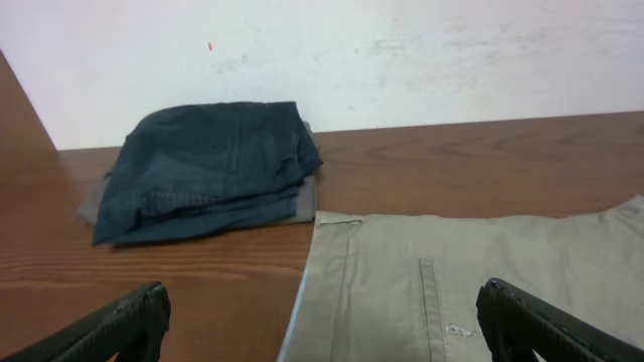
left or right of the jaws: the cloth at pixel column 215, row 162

left

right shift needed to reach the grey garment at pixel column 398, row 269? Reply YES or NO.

YES

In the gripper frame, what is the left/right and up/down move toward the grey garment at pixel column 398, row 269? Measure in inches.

right by 3 inches, down by 6 inches

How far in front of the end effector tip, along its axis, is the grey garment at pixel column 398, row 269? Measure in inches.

about 7 inches

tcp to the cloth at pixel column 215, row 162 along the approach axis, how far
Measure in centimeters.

about 32 centimeters

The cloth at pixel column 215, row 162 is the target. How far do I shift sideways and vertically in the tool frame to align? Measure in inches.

left by 6 inches, down by 4 inches

